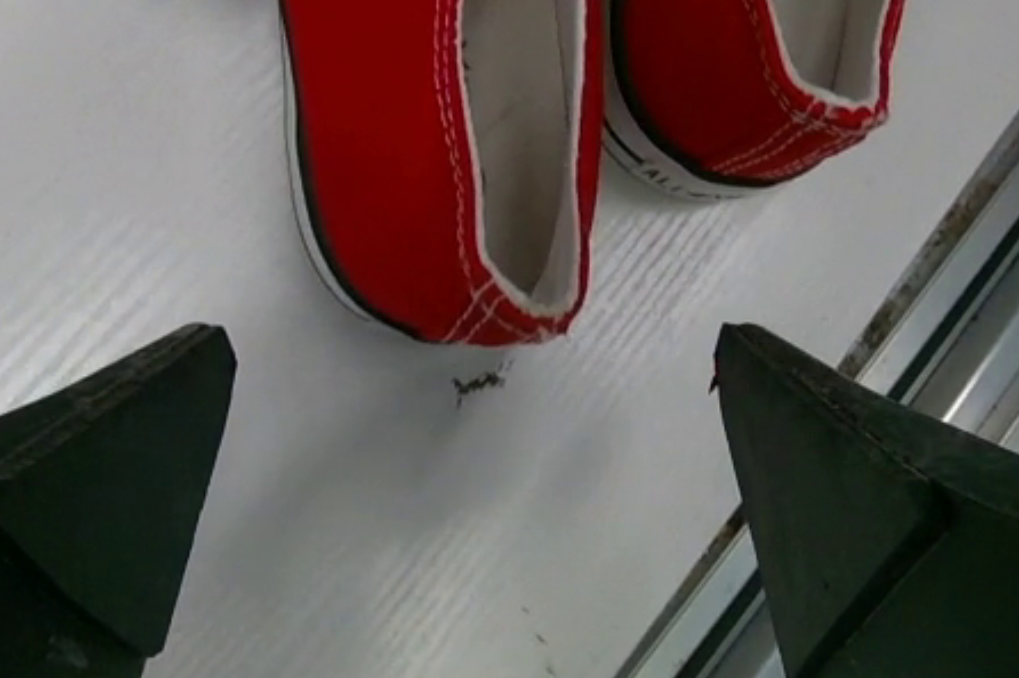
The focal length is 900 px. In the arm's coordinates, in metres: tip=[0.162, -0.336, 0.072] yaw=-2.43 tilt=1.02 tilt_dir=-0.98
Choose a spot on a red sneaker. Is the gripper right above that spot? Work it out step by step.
Red sneaker: at (741, 99)
Where the gripper would land: (471, 340)
Gap right in the image ~ 0.050 m
Gap up in the image ~ 0.044 m
Image right, in the arm's axes = (cos(yaw), sin(yaw)) = (cos(-2.43), sin(-2.43)) = (-0.757, -0.653)
Image up, in the arm's axes = (-sin(yaw), cos(yaw)) = (0.653, -0.757)
Move = gap right * image right + gap up * image up = 0.050 * (-0.757, -0.653) + 0.044 * (0.653, -0.757) = (-0.009, -0.066) m
New position = tip + move = (0.162, -0.336) + (-0.009, -0.066) = (0.153, -0.402) m
Distance to move = sqrt((-0.009)**2 + (-0.066)**2) = 0.067 m
Lined up (within 0.02 m)? 0.067 >= 0.02, so no
